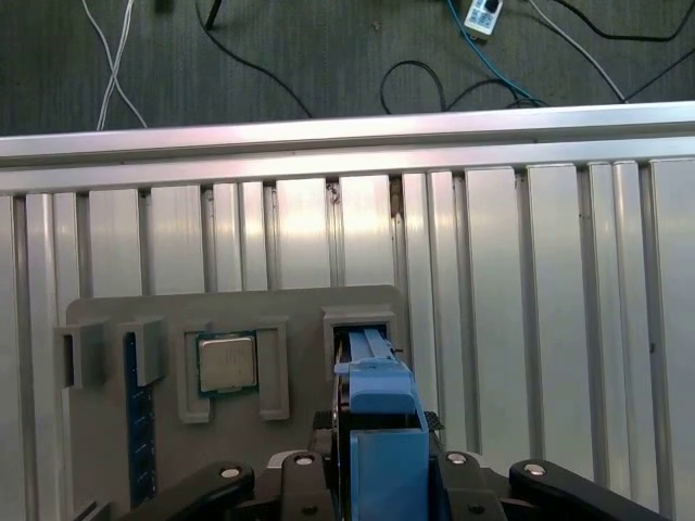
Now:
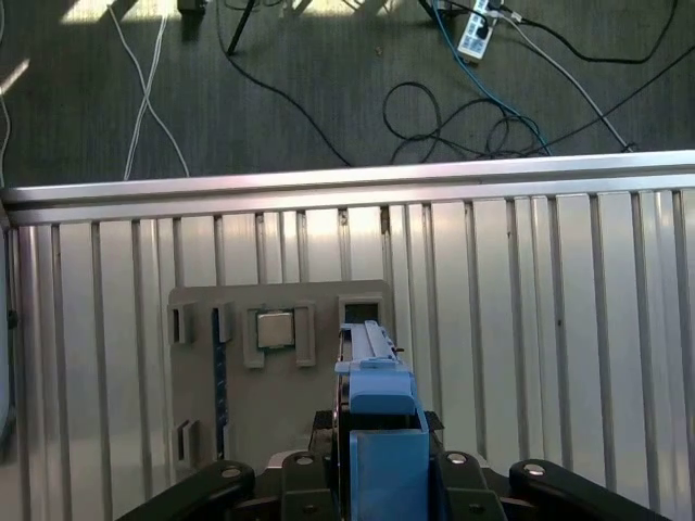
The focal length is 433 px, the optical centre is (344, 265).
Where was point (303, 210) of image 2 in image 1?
[273, 180]
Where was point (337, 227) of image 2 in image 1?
[324, 207]
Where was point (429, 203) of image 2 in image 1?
[462, 171]
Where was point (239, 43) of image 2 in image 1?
[219, 16]
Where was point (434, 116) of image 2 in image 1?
[438, 99]
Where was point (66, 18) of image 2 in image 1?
out of view
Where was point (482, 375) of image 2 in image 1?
[542, 428]
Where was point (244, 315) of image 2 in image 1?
[179, 341]
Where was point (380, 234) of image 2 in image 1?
[389, 218]
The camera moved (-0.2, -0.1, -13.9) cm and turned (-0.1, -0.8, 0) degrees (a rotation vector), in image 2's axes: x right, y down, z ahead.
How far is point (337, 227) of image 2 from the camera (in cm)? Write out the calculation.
Same point in image 1: (324, 207)
Lens distortion: small
Without the rotation = (324, 207) rotated by (0.1, 0.8, 0) degrees = (330, 206)
Parallax in y = 206 - 227 = -21 px
Pixels from centre = 206 - 265 = -59 px
Depth = (focal length × move down - pixels from centre × move ahead) / parallax = (433 × (-0.1) - (-59) × (-13.9)) / (-21) = (-43.3 - 820.1) / (-21) = -863.4 / (-21) = 41.1 cm
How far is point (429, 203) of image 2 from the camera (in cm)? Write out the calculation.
Same point in image 1: (462, 171)
Lens distortion: small
Without the rotation = (462, 171) rotated by (0.1, 0.8, 0) degrees = (469, 170)
Parallax in x = 469 - 429 = 40 px
Pixels from centre = 469 - 344 = 125 px
Depth = (focal length × move right - pixels from centre × move ahead) / parallax = (433 × (-0.2) - 125 × (-13.9)) / 40 = (-86.6 - (-1737.5)) / 40 = 1650.9 / 40 = 41.3 cm
